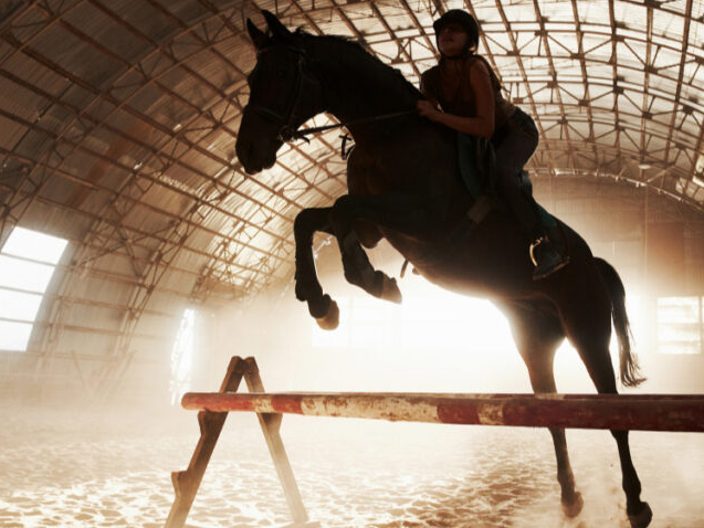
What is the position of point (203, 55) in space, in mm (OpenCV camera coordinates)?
(-4803, -6780, 19859)

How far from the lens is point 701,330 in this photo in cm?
2753

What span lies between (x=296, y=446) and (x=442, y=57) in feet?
31.6

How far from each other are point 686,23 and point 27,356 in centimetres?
2441

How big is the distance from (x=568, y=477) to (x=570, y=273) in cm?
198

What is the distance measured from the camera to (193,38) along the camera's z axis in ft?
63.5

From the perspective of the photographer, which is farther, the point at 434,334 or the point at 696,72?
the point at 434,334

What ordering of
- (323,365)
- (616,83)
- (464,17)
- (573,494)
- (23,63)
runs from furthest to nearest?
1. (323,365)
2. (616,83)
3. (23,63)
4. (573,494)
5. (464,17)

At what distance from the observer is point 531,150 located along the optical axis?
15.8 feet

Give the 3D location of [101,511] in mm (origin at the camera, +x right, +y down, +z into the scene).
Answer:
(-2542, 2521, 6202)

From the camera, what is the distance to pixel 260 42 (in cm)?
430

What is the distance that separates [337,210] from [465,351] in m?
26.9

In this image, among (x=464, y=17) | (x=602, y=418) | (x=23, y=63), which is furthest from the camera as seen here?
(x=23, y=63)

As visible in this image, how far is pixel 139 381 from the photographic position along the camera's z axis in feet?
91.6

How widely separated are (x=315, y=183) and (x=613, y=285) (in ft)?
78.6

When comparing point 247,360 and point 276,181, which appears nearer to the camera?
point 247,360

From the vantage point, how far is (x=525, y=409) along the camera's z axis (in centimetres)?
264

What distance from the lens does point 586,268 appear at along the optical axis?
5.12 meters

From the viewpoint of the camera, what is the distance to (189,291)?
29533 mm

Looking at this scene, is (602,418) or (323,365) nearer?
(602,418)

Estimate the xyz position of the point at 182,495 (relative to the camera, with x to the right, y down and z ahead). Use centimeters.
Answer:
(-137, 189, 496)

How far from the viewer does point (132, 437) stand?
550 inches

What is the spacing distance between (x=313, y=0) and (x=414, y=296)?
17.0 m
